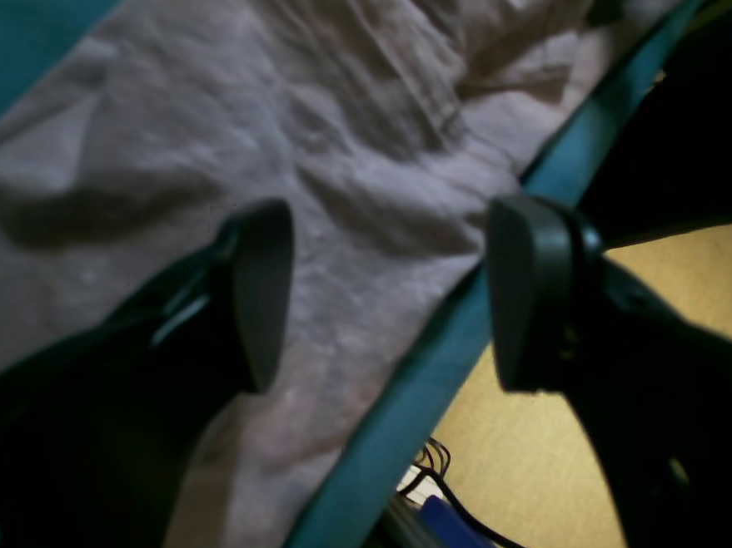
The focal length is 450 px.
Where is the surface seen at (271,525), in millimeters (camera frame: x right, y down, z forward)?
(-34, 91, 167)

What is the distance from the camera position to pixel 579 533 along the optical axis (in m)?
1.02

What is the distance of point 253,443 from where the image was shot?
16.8 centimetres

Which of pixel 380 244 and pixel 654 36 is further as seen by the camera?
pixel 654 36

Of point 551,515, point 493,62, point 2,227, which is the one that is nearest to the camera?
point 2,227

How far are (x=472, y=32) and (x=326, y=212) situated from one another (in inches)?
3.67

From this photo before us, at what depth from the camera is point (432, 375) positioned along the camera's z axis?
18.9 centimetres

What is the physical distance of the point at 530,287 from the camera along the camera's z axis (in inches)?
3.16

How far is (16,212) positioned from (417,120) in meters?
0.14

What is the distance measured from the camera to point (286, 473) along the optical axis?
170 millimetres

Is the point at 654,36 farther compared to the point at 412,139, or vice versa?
the point at 654,36

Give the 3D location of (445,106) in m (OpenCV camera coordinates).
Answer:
(0.033, -0.068, 0.181)

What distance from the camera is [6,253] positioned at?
0.15m

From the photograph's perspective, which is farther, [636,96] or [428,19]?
[636,96]

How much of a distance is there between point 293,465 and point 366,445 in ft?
0.09

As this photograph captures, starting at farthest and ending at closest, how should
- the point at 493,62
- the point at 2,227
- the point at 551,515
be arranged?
the point at 551,515 > the point at 493,62 > the point at 2,227

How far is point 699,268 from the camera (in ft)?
4.62

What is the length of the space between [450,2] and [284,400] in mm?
163

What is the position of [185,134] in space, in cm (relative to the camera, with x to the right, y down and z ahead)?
(-5.6, -4.4, 14.6)

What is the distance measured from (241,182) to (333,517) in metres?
0.13

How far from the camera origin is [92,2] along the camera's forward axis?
168 mm

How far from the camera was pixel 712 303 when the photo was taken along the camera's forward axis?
142.5 cm

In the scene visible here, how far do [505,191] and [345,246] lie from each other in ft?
0.24
